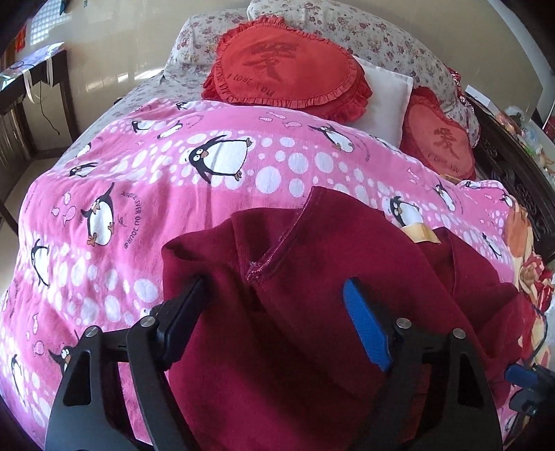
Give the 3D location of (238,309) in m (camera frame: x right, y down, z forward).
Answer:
(-0.020, 0.044, 0.108)

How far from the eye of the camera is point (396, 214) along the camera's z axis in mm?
186

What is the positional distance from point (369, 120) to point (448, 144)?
36.9cm

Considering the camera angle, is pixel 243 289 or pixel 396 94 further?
pixel 396 94

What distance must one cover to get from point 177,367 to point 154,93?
0.647 meters

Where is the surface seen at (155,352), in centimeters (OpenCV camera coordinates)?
(-4.2, 4.4, 5.7)

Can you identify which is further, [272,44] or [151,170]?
[272,44]

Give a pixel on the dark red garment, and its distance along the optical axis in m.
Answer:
[312, 312], 0.111 m

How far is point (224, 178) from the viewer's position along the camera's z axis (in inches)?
6.21

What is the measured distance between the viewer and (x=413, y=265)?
4.79 inches

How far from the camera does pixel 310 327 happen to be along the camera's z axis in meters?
0.107

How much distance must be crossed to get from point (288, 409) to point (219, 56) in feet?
2.247

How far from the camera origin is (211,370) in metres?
0.091

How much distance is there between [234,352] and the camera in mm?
98

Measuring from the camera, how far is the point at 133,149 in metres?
0.221

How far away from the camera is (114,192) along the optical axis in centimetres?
14.2

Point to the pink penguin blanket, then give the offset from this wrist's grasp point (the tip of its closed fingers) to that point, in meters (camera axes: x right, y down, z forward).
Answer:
[139,194], offset (-0.108, -0.061, 0.014)

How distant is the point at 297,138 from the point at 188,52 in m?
0.618

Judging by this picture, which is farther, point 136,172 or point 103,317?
point 136,172
